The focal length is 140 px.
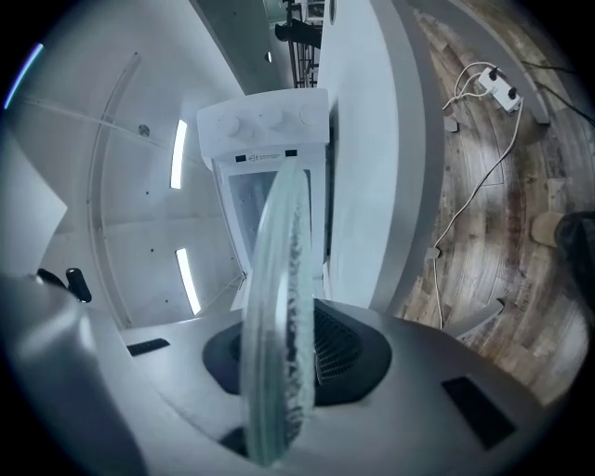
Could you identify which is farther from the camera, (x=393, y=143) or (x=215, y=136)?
(x=215, y=136)

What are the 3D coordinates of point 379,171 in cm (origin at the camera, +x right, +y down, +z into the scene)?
(6.5, -5.1, 9.8)

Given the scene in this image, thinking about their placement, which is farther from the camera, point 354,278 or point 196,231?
point 196,231

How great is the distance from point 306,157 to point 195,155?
4106 mm

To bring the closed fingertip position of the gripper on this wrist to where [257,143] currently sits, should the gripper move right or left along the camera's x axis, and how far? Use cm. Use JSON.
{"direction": "left", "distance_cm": 6.5}

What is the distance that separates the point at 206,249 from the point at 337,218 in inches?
169.29

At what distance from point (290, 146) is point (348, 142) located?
11.6 cm

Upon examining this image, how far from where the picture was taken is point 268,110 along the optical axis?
0.181 meters

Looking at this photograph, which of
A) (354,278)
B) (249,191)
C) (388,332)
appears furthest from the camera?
(249,191)

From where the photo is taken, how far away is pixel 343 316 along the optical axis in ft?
0.252

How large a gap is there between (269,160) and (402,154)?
24.0cm

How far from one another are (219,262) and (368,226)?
489.9 centimetres

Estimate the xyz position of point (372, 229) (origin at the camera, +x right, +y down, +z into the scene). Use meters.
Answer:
(0.068, -0.005, 0.122)

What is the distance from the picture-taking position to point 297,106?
178mm

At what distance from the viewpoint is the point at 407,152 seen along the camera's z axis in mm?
69

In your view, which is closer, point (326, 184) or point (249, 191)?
point (326, 184)

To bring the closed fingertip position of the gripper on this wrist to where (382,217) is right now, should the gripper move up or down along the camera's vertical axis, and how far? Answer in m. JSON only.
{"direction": "up", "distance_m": 0.067}

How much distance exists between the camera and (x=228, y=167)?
0.261 metres

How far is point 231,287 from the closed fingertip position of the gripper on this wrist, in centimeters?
513.4

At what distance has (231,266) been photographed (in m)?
4.781

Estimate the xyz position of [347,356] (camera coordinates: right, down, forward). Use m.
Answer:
(0.026, 0.066, 0.060)

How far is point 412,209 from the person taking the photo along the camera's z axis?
8.2 cm

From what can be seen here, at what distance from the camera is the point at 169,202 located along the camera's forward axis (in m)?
2.324

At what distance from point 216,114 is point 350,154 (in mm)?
237

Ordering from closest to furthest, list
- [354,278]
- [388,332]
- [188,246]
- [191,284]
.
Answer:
1. [388,332]
2. [354,278]
3. [191,284]
4. [188,246]

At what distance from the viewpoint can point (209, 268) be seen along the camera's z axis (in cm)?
365.6

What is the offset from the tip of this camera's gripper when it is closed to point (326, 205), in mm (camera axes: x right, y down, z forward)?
(68, -116, 195)
